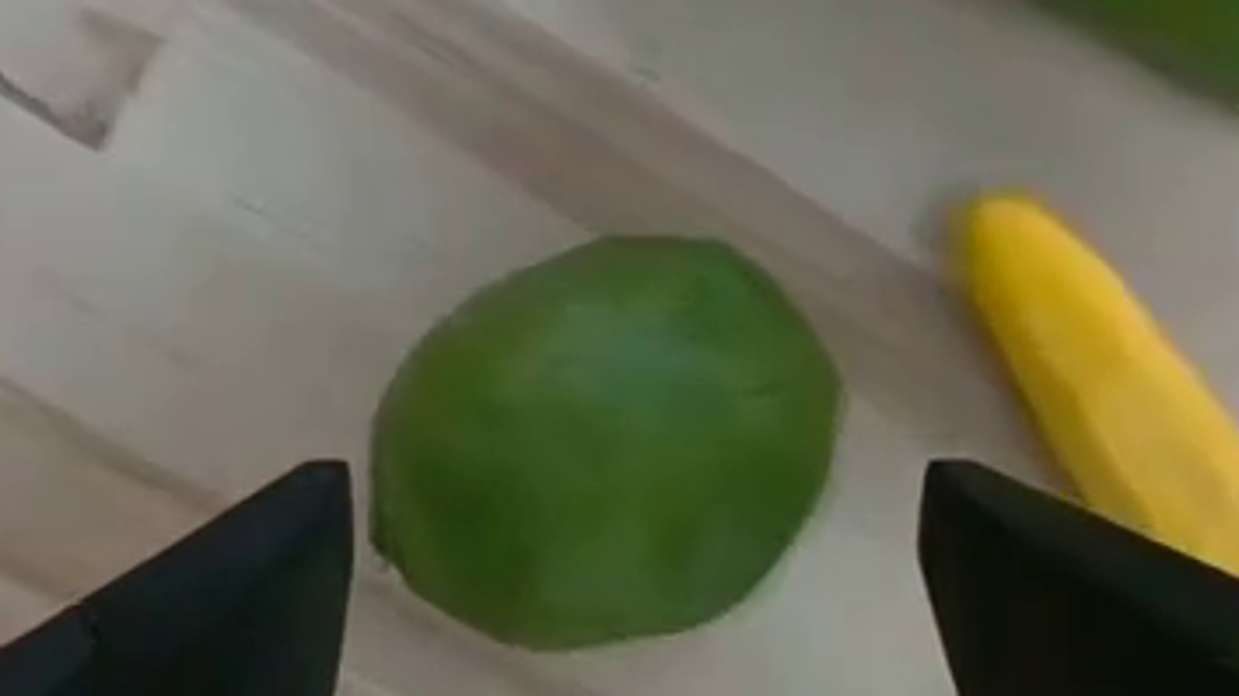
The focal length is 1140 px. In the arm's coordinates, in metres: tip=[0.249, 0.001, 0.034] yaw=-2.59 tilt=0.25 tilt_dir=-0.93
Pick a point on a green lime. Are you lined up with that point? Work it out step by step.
Green lime: pixel (607, 417)
Where the gripper would land: (662, 513)
Gap right in the picture ≈ -0.006 m
Gap up in the picture ≈ 0.009 m
Picture right, in the arm's axes = (cos(yaw), sin(yaw)) = (cos(-2.59), sin(-2.59)) = (-0.852, -0.524)
Picture up, in the arm's axes = (-sin(yaw), cos(yaw)) = (0.524, -0.852)
Move = gap right · picture right + gap up · picture up = -0.006 · (-0.852, -0.524) + 0.009 · (0.524, -0.852) = (0.010, -0.005) m
Target = tip + move = (0.249, 0.001) + (0.010, -0.005) = (0.259, -0.004) m
Length of the move = √(0.010² + (-0.005)²) = 0.011 m
Lined up (within 0.02 m)? 0.011 < 0.02, so yes
